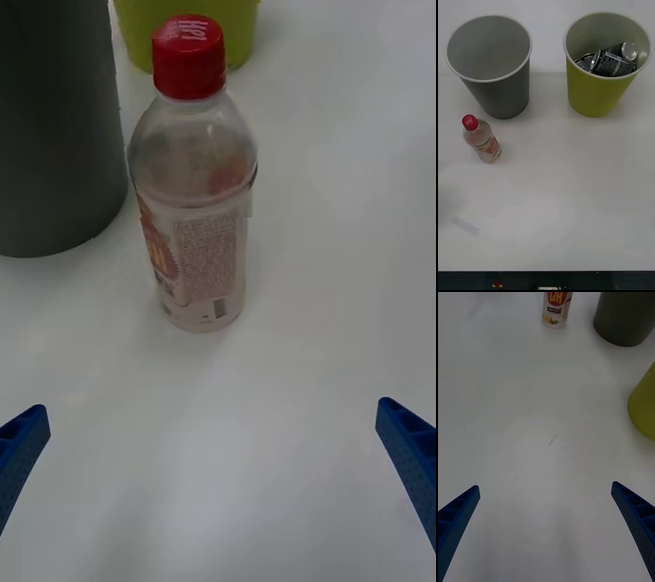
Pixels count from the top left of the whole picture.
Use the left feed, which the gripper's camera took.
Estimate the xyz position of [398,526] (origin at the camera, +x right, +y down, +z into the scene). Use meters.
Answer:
(0.112, 0.146, 0.270)

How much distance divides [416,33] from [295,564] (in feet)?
2.04

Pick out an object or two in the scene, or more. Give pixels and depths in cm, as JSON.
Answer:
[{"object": "gray bin", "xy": [23, 99], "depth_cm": 25.4}, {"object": "plastic bottle", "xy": [193, 180], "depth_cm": 20.8}]

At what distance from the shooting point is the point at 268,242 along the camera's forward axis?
0.39m

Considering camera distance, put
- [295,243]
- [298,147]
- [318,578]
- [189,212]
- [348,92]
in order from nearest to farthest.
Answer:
[189,212] → [318,578] → [295,243] → [298,147] → [348,92]

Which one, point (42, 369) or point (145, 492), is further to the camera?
point (42, 369)

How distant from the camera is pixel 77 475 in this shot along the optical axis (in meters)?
0.28

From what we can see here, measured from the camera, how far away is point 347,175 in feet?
1.41

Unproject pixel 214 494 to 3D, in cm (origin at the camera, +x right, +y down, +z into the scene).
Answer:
(-0.2, 13.0, 27.9)

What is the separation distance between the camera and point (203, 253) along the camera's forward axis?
25.6 centimetres

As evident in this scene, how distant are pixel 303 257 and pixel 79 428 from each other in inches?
8.70

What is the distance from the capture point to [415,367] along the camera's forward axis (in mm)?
324

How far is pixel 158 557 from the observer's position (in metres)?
0.26

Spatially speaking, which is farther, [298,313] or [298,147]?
[298,147]

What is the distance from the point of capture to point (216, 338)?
33.6 centimetres

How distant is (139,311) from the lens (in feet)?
1.15

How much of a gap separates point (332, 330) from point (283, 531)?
146 millimetres

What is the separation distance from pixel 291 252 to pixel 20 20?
0.823ft
